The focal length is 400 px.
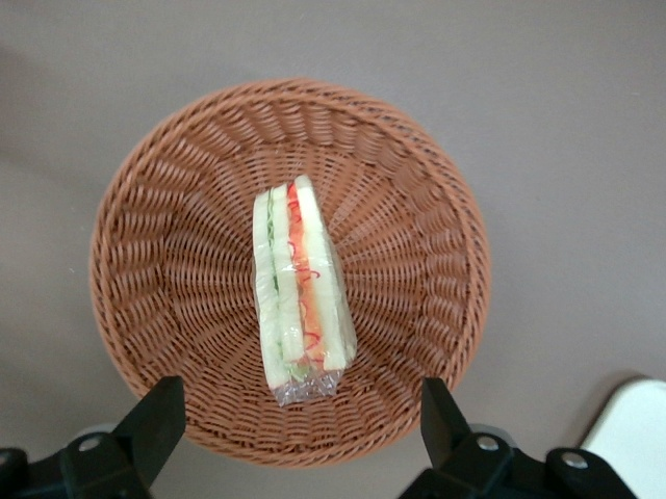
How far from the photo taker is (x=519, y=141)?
0.33m

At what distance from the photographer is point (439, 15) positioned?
31.3 cm

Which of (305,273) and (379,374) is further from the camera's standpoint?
(379,374)

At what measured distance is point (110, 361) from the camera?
1.183ft

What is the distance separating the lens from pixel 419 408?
30.6cm

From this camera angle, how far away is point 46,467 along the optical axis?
0.10 metres

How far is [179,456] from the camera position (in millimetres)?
378

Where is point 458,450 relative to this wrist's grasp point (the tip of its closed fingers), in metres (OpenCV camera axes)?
(0.043, -0.003, -0.062)

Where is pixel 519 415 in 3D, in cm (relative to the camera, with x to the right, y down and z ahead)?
(17.2, 15.0, 37.5)

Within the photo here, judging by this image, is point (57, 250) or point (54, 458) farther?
point (57, 250)

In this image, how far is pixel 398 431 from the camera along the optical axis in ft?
1.03

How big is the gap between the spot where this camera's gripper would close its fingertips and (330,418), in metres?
0.19

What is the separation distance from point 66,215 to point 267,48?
0.22m

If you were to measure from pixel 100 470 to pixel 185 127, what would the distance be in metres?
0.23

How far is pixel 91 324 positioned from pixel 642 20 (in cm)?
51.9

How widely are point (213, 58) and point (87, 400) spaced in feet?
1.05

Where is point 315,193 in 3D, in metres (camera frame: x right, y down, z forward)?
(-0.014, -0.044, 0.289)

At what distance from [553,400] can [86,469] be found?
1.281 feet

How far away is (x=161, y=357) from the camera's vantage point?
32.4 cm

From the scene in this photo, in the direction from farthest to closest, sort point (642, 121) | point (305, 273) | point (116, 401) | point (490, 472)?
point (116, 401), point (642, 121), point (305, 273), point (490, 472)

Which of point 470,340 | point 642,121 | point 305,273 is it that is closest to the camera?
point 305,273

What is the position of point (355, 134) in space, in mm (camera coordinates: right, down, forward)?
(14, -87, 293)

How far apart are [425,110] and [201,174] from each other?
7.33 inches

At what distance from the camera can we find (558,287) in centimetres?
35.3

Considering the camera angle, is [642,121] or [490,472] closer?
[490,472]

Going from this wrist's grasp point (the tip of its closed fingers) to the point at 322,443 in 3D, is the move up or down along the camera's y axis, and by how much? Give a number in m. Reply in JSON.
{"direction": "down", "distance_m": 0.099}

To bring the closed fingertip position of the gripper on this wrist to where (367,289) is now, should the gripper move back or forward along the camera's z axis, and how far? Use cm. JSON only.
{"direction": "forward", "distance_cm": 16.9}
